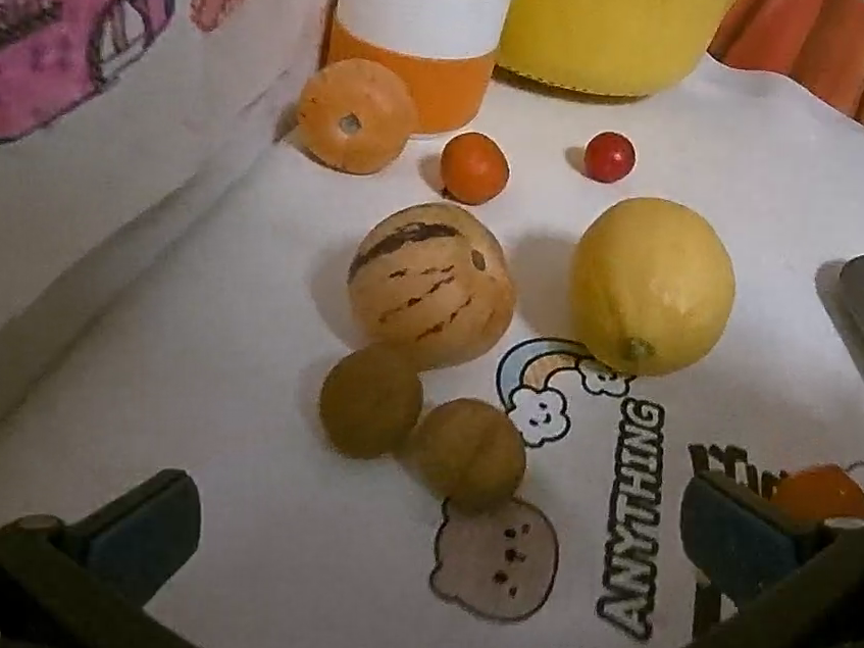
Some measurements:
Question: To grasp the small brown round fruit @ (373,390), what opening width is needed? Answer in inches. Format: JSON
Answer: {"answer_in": 1.1}

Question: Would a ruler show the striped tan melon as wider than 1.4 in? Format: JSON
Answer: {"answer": true}

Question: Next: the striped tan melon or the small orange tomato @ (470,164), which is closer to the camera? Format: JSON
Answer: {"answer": "striped tan melon"}

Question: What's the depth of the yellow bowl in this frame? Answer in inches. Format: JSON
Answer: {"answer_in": 14.4}

